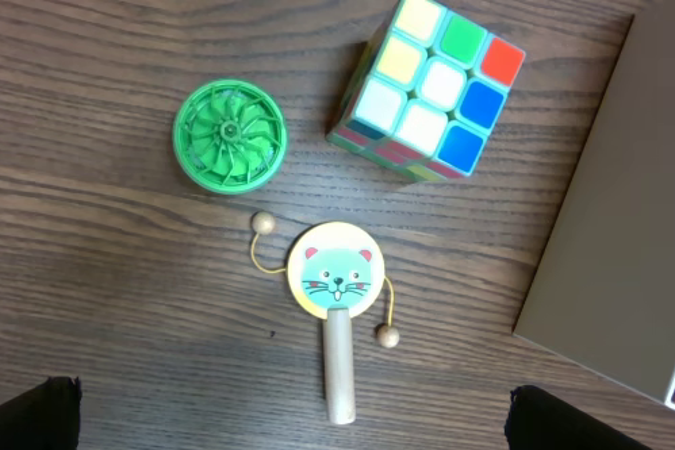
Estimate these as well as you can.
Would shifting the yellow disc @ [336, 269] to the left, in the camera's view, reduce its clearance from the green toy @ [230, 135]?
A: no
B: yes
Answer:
B: yes
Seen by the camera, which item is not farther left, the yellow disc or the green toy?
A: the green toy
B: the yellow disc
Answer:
B: the yellow disc
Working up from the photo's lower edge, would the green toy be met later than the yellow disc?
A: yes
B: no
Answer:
A: yes
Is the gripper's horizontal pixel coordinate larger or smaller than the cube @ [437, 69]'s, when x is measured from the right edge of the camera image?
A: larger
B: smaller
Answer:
A: larger
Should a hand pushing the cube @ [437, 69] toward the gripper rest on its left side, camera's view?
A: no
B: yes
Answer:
A: no
